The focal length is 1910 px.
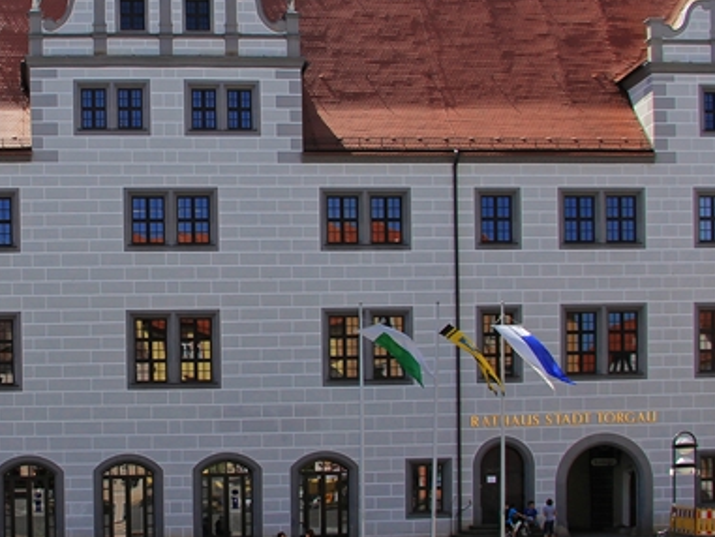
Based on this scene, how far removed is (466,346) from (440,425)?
11.7 feet

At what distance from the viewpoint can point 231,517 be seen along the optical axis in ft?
153

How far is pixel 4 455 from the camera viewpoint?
149 ft

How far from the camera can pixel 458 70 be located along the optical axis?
50.3 meters

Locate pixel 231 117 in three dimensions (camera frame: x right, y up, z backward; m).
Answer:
(-3.06, 3.69, -46.57)

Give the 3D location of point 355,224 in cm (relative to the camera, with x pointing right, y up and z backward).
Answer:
(-5, 109, -4726)

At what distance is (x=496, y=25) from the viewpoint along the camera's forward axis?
52.1m

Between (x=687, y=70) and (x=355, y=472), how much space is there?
13.2 meters

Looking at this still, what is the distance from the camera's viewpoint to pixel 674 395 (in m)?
48.7

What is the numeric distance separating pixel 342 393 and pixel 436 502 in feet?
11.2

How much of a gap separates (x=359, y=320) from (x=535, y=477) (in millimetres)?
5815

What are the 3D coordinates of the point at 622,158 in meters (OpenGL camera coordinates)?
(6.55, 2.75, -48.48)

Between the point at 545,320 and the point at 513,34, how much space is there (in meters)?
8.53

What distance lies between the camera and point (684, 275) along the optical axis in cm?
4883

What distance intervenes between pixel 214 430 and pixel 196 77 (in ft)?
28.2

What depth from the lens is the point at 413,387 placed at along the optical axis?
47298mm

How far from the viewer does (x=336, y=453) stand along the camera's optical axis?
154 ft

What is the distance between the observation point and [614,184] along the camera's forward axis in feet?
159
